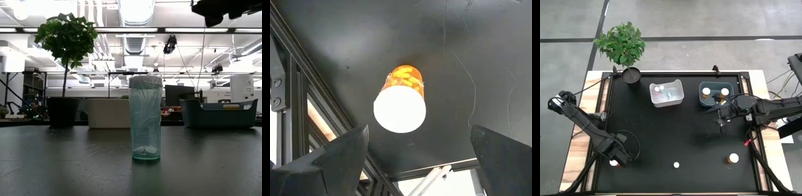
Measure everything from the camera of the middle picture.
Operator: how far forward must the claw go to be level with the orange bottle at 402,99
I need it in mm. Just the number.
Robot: 39
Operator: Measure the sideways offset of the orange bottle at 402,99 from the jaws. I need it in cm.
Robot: 1.2 to the left
